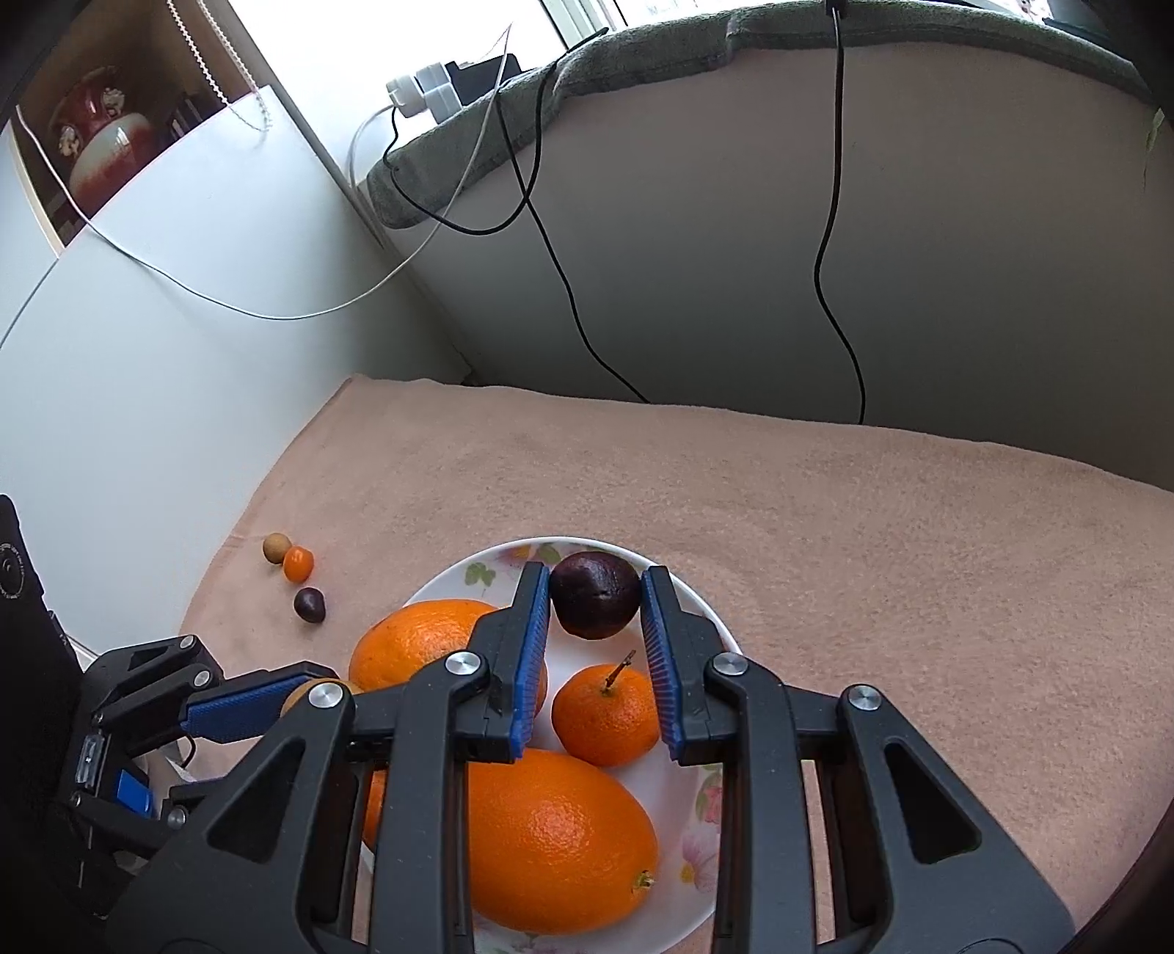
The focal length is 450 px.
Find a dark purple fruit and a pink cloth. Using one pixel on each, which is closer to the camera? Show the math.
Dark purple fruit: at (594, 595), depth ≈ 10.8 cm
Pink cloth: at (807, 514), depth ≈ 17.4 cm
Depths: 10.8 < 17.4
Closer to the camera: dark purple fruit
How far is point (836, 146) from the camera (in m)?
0.160
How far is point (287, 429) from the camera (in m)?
0.437
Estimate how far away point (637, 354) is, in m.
0.416
